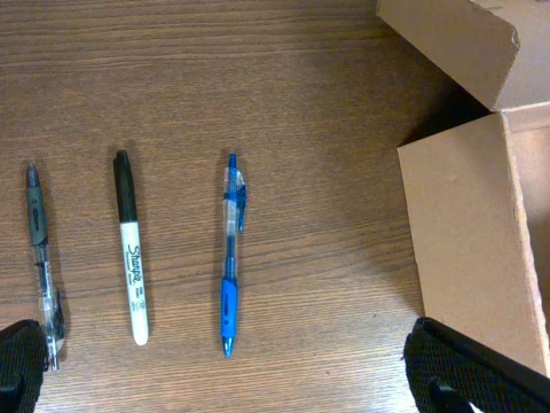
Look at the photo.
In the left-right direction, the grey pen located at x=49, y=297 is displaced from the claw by 5.0in left.
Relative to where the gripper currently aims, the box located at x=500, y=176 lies 5.3in right and 0.2in up.
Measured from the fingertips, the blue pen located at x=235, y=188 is 6.9in away.
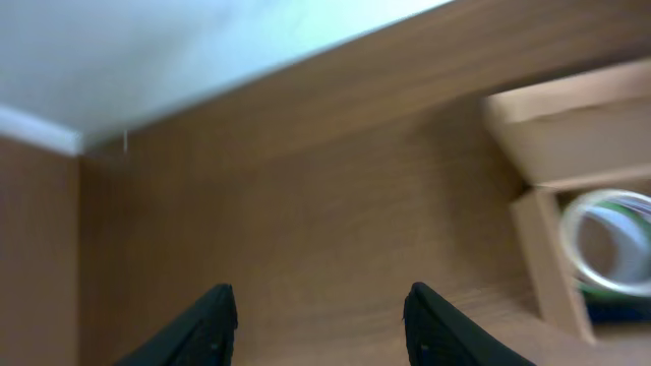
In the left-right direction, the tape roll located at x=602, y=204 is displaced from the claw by 10.5in right.
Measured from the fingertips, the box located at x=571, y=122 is 16.5in away.
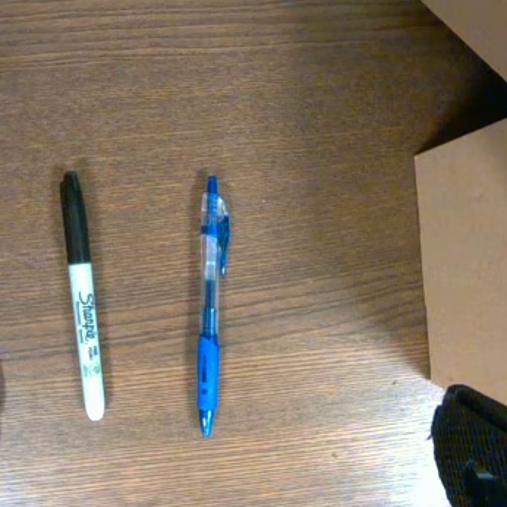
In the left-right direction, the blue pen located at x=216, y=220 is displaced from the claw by 0.1in right.
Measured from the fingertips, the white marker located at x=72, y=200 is 7.5in away.
